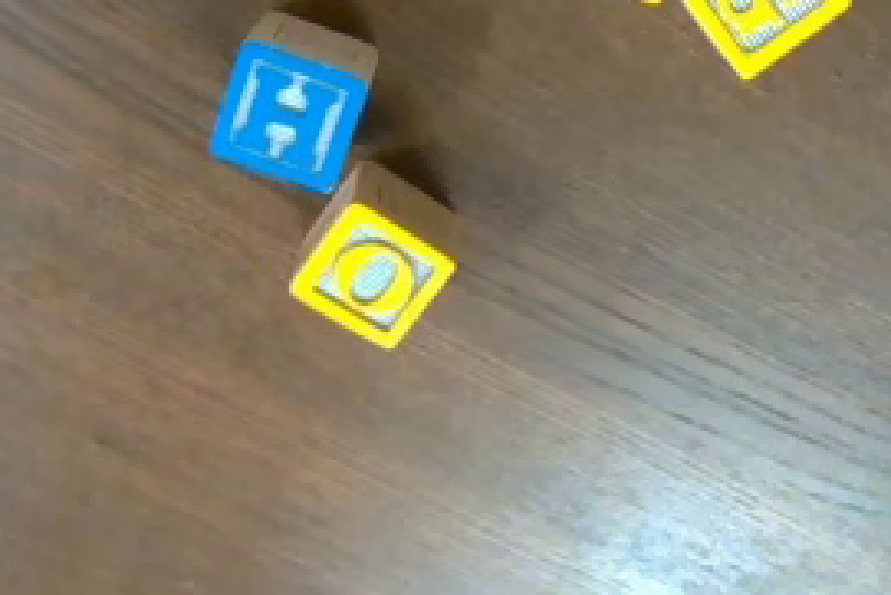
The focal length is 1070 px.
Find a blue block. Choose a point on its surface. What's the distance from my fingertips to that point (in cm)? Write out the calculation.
Where the fingertips would meet: at (501, 539), depth ≈ 9.5 cm
Blue block: at (294, 96), depth ≈ 24.4 cm
Ahead = object depth - fingertip depth = 24.4 - 9.5 = 14.9 cm
Right of the fingertips ≈ -4.9 cm
Down from the fingertips ≈ -4.8 cm
Distance = sqrt(ahead^2 + right^2 + down^2) = sqrt(14.9^2 + (-4.9)^2 + (-4.8)^2) = 16.4 cm
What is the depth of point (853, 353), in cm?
30.9
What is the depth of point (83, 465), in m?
0.314
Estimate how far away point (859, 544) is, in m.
0.334
